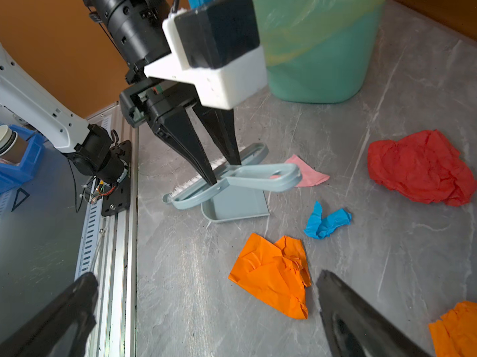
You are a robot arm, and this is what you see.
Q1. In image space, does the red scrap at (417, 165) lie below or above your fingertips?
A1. Above

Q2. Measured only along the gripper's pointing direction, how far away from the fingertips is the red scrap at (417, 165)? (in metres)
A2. Approx. 0.211 metres

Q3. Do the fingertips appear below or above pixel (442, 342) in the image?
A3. Above

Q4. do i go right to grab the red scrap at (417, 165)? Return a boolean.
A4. True

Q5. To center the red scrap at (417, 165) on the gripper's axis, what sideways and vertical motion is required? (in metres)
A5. Right: 0.301 metres, down: 0.066 metres

